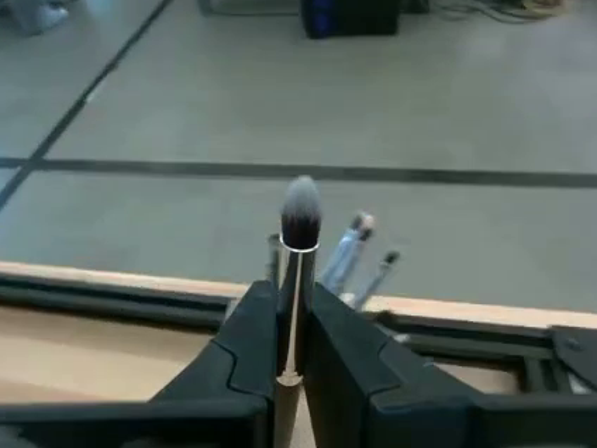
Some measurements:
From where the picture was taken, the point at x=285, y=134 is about 1.8 m away.
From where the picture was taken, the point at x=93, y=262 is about 1.4 m away.
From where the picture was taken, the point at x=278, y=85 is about 2.1 m away.
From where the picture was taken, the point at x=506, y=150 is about 1.7 m away.
